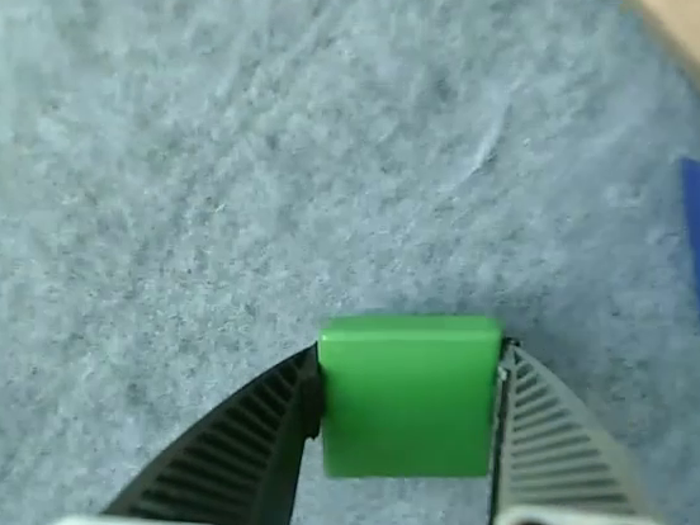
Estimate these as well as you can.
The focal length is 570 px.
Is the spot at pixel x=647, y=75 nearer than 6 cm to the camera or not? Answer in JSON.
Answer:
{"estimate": false}
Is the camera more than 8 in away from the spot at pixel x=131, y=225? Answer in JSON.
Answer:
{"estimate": false}
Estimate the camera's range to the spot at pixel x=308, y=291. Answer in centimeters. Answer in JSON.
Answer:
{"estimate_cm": 13.3}
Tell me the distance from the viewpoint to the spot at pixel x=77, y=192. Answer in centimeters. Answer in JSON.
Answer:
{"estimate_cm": 12.2}
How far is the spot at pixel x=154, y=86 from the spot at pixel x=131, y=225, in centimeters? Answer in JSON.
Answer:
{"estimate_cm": 3.0}
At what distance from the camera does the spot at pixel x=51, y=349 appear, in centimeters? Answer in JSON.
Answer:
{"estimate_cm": 13.9}
